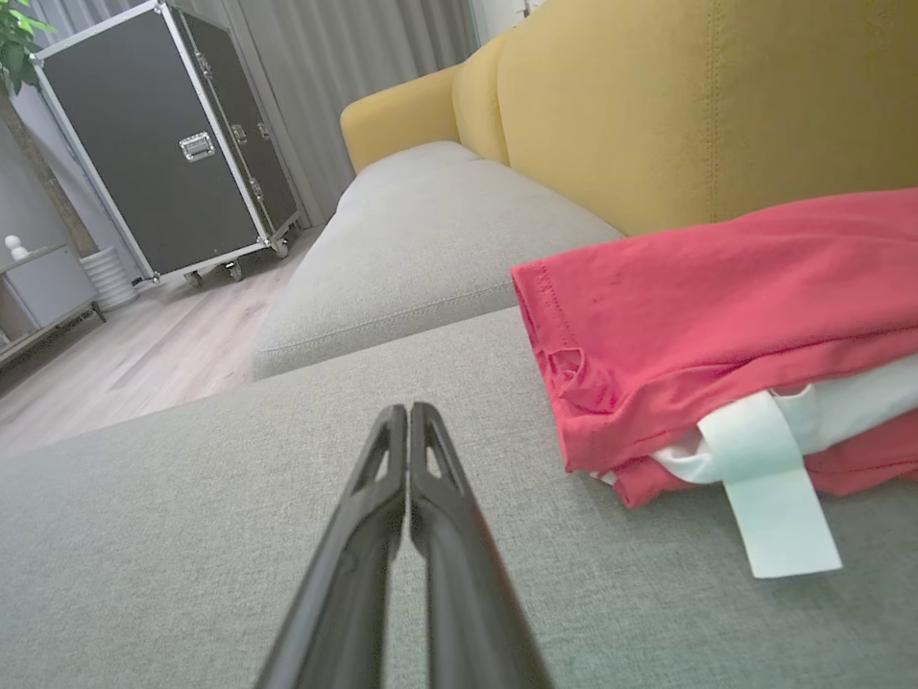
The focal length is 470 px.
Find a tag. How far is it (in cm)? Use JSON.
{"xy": [745, 430], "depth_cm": 16.3}
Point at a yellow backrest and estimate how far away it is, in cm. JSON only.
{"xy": [703, 109], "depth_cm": 46.8}
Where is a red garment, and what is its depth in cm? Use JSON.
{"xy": [690, 317], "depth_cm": 21.4}
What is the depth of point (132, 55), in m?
2.12
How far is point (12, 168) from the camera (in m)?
2.81
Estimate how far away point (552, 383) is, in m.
0.26
